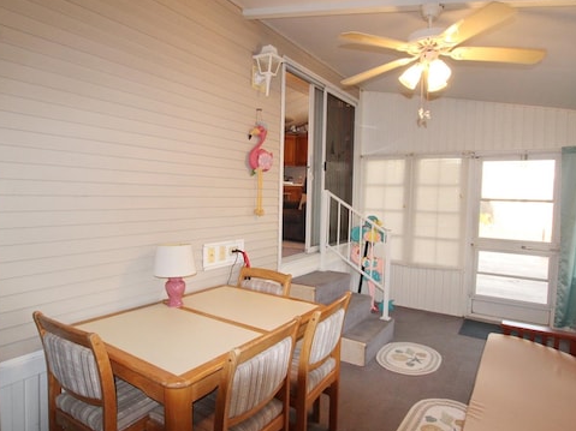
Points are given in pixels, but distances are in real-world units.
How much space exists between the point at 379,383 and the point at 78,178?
258 cm

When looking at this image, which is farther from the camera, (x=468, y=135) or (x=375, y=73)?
(x=468, y=135)

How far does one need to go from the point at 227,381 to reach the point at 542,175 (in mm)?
4306

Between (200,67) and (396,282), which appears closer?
(200,67)

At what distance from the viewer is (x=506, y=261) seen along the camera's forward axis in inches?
166

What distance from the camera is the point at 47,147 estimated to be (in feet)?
5.60

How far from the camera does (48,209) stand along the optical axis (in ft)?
5.65

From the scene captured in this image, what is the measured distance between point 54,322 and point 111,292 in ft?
2.03

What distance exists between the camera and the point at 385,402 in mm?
2537

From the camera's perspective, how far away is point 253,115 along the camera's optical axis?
297 cm

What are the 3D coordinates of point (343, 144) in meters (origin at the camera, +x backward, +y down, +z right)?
(-4.64, -0.95, 0.74)

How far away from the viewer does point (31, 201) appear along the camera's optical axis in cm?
166

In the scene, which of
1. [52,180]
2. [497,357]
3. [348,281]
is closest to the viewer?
[52,180]

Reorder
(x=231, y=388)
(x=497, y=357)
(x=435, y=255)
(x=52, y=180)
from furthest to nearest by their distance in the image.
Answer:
1. (x=435, y=255)
2. (x=497, y=357)
3. (x=52, y=180)
4. (x=231, y=388)

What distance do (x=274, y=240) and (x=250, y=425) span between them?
6.32 ft

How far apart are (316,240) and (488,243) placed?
2.15 meters

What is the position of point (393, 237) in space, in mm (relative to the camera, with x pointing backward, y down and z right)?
(-4905, 307, 1496)

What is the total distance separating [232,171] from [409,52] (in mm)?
1519

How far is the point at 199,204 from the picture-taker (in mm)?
2531

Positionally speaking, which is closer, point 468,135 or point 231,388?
point 231,388

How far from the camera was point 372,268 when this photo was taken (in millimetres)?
4202

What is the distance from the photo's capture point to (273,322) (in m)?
1.89

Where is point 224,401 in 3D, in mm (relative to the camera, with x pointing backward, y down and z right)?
(-1288, 685, -234)
